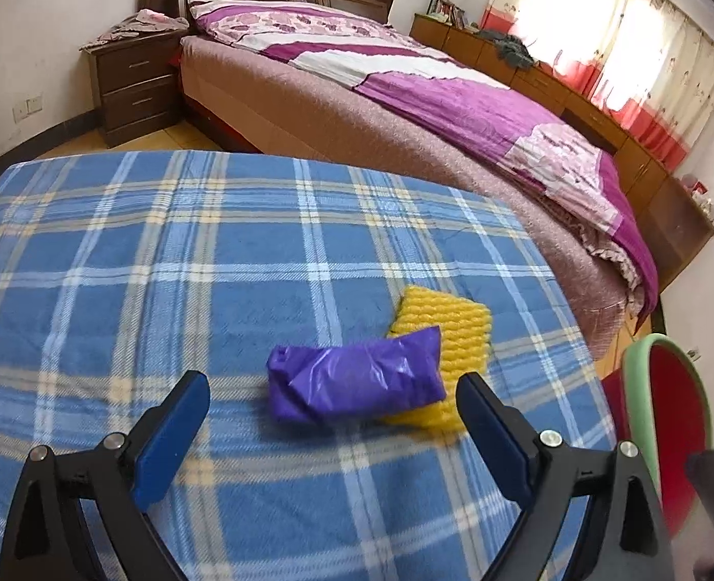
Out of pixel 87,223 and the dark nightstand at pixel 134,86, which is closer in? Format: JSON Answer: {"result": "pixel 87,223"}
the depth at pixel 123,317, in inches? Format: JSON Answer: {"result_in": 5.0}
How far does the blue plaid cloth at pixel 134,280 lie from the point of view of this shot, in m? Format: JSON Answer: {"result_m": 0.143}
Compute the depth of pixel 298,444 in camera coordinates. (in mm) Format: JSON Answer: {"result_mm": 123}
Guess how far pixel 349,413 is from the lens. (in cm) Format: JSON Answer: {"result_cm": 11.5}
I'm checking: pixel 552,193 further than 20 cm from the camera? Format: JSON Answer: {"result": true}
